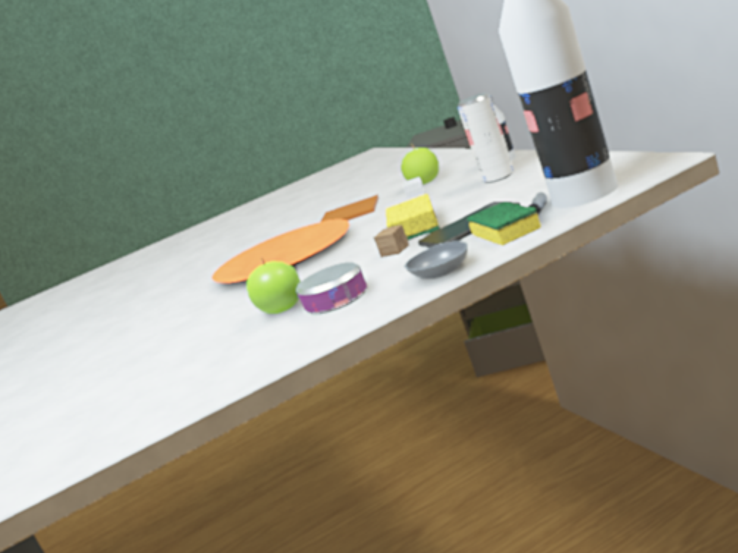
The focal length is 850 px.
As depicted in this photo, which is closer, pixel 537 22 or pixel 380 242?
pixel 537 22

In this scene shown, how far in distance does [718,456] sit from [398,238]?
43.55 inches

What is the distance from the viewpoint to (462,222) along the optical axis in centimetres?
115.9

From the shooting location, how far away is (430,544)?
2079mm

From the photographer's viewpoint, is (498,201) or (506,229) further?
(498,201)

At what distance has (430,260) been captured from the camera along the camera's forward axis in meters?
1.04

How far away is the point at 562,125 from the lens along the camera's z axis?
103.2 cm

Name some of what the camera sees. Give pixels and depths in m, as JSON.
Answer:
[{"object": "bowl", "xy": [435, 258], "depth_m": 1.045}, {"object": "can", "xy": [486, 138], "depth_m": 1.314}, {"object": "sponge", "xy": [413, 216], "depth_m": 1.192}]

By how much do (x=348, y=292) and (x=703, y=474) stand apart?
1.29 m

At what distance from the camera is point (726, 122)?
139.8 centimetres

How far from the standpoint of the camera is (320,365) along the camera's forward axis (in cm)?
90.8

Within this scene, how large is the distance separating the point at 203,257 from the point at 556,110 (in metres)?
0.81

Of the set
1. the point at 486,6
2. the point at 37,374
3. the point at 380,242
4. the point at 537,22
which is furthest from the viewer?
the point at 486,6

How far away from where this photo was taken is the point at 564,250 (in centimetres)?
100.3

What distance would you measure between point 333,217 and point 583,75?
0.58 meters

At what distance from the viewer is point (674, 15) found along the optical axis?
140.3cm

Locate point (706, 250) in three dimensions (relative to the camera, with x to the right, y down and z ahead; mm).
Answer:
(640, -50, 1584)

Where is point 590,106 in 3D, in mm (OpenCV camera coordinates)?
(273, -210, 1037)
